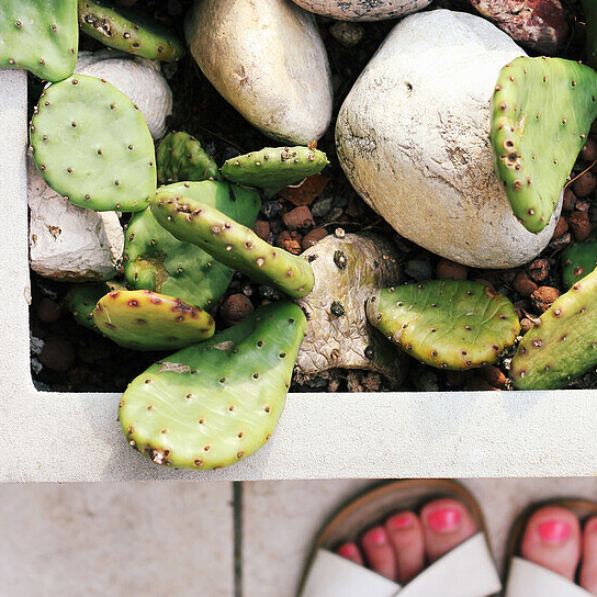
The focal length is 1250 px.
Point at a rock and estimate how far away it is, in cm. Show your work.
Position in the image: (435, 141)
Edge pixels: (408, 18), (464, 263)
Size in the image = √((464 − 408)² + (263 − 18)²) = 251 px
Actual size ≈ 10.3 cm
Depth = focal length × actual size / size in the image = 1250 × 10.3 / 251 = 51.3 cm
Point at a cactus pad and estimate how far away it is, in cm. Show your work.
Position in the image: (541, 131)
Edge pixels: (525, 226), (555, 59)
Size in the image = √((555 − 525)² + (226 − 59)²) = 170 px
Actual size ≈ 6.2 cm
Depth = focal length × actual size / size in the image = 1250 × 6.2 / 170 = 45.6 cm
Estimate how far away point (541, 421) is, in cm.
50.1
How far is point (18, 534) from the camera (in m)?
0.682
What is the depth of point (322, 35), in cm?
55.2
